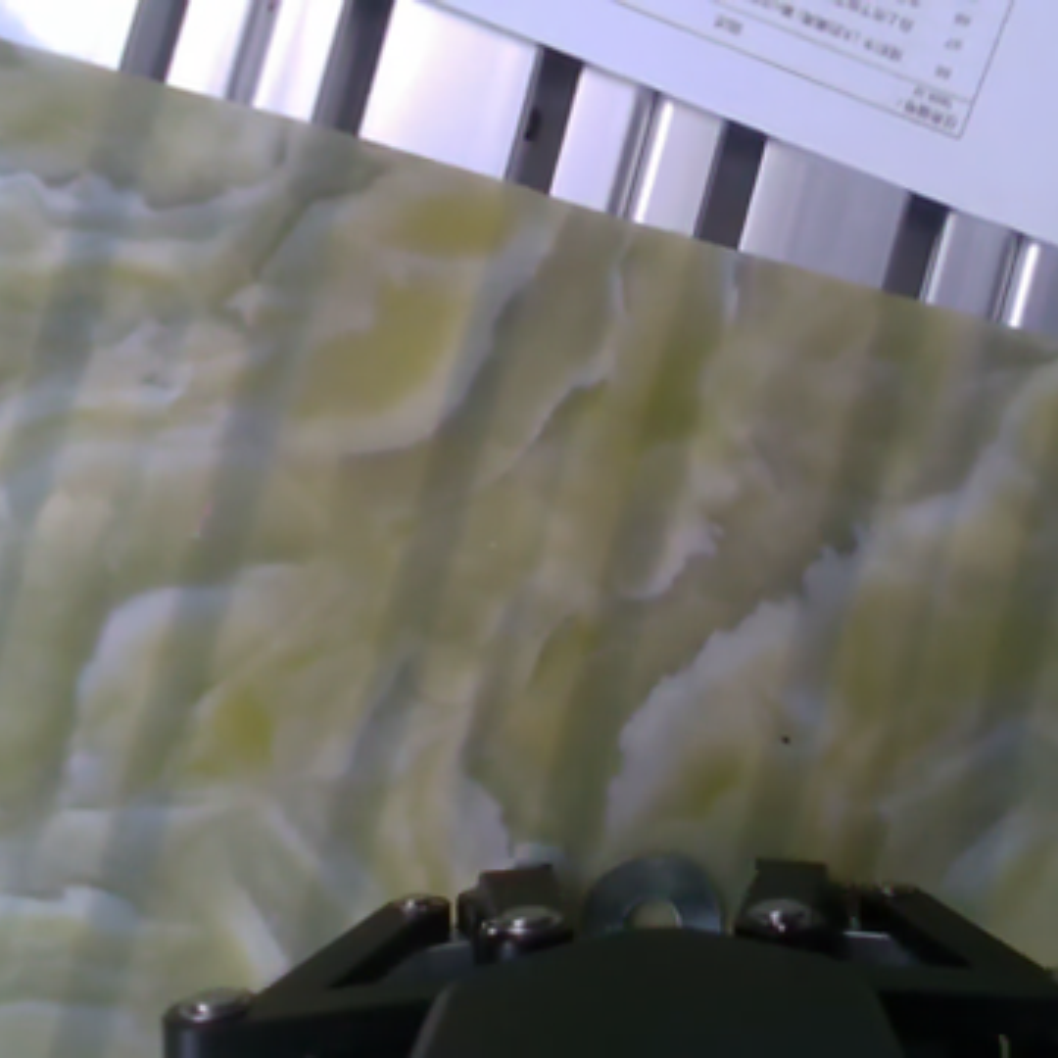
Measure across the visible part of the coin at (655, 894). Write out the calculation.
Physical span ≈ 2.6 cm
Endpoints: (587, 897), (719, 892)
Span in pixels = √((719 - 587)² + (897 - 892)²) = 132 px
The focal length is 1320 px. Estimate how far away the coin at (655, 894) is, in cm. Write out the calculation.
Distance from the camera = focal length · physical span / span in pixels = 1320 · 2.6 / 132 = 26.0 cm
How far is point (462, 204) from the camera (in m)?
0.27
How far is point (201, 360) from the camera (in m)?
0.26
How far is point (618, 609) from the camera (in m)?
0.26
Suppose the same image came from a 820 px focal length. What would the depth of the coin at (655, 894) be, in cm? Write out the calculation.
Distance from the camera = focal length · physical span / span in pixels = 820 · 2.6 / 132 = 16.2 cm
